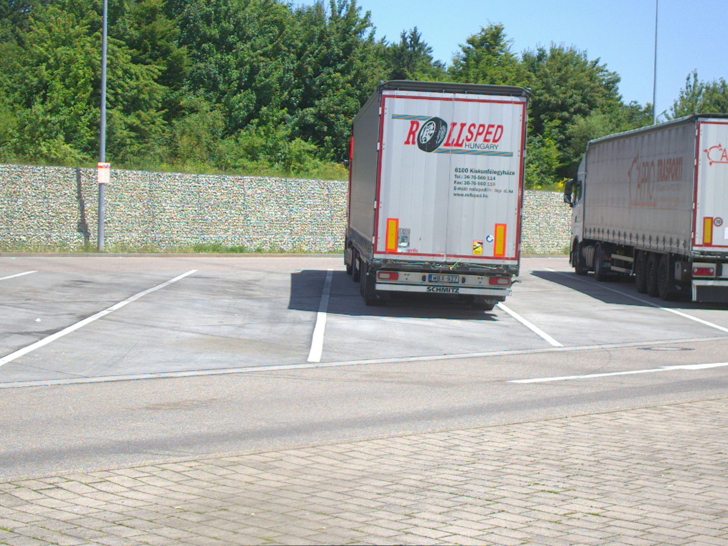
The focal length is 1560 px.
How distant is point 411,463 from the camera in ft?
31.2

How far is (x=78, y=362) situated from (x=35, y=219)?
2981cm

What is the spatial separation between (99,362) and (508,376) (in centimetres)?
467

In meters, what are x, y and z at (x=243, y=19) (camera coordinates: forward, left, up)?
(57.56, 4.47, 9.31)

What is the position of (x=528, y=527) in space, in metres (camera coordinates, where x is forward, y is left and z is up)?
(7.70, -0.81, -1.24)

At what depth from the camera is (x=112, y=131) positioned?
170ft

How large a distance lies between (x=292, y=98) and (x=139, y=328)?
35.7 m

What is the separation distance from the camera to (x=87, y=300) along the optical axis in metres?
27.3

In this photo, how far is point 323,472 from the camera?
9.08 metres

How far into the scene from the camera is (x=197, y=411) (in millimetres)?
13384

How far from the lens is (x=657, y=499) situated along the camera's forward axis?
8.60 meters

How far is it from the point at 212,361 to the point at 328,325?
19.1ft

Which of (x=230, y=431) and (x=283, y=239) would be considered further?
(x=283, y=239)

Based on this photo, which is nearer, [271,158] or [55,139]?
[55,139]

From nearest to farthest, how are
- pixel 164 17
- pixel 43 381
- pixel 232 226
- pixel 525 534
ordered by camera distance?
pixel 525 534 → pixel 43 381 → pixel 232 226 → pixel 164 17

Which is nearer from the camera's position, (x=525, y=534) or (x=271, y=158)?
(x=525, y=534)

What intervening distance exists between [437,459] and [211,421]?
10.7 feet

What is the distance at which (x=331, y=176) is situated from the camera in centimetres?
5707

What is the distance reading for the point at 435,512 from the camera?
796 centimetres

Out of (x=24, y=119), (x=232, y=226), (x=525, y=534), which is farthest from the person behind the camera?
(x=232, y=226)

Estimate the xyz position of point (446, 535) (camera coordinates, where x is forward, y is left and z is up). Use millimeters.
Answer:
(7426, -391, -1241)

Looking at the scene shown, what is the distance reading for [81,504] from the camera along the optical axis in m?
7.98

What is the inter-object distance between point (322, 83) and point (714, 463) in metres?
50.8
